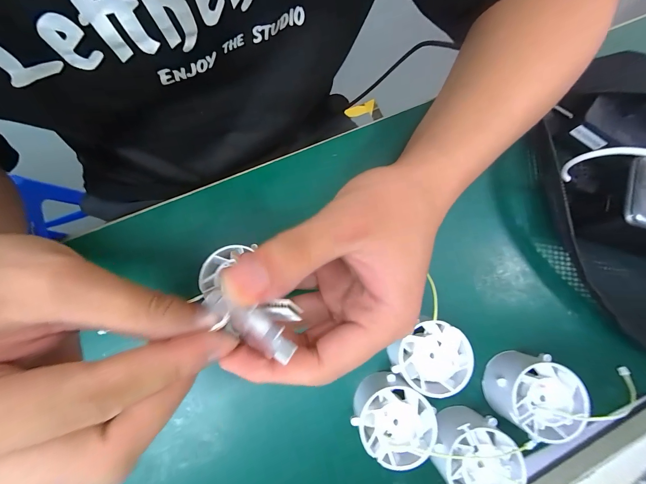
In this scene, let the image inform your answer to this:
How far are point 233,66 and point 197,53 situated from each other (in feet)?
0.123

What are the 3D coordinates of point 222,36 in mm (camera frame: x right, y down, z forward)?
(-76, -157, 212)

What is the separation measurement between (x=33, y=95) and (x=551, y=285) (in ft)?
1.373

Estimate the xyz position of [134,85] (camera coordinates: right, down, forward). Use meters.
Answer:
(-0.144, -0.120, 0.214)

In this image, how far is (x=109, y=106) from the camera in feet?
0.750

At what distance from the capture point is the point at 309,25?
0.768 ft

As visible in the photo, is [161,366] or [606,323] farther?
[606,323]

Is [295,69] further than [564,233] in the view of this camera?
Yes

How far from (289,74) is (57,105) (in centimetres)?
18.7

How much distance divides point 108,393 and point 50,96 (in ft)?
0.727

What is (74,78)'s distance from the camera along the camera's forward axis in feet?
0.622

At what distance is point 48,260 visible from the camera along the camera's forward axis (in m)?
0.107

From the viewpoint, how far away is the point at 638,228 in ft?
0.643

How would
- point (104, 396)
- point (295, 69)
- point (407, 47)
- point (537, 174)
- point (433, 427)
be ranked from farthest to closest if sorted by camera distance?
point (407, 47) → point (295, 69) → point (537, 174) → point (433, 427) → point (104, 396)

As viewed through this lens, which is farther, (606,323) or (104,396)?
(606,323)

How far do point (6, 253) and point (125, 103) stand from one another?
17.7cm

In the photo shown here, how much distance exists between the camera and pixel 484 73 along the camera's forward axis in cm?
19.6

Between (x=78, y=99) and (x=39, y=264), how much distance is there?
0.173 meters

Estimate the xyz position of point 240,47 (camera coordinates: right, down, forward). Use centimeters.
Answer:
(-6.9, -16.2, 23.3)

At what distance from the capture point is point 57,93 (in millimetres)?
197

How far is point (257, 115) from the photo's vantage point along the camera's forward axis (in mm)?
303

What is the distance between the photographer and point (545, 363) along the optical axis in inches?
7.67

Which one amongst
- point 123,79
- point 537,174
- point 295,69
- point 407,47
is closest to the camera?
point 123,79
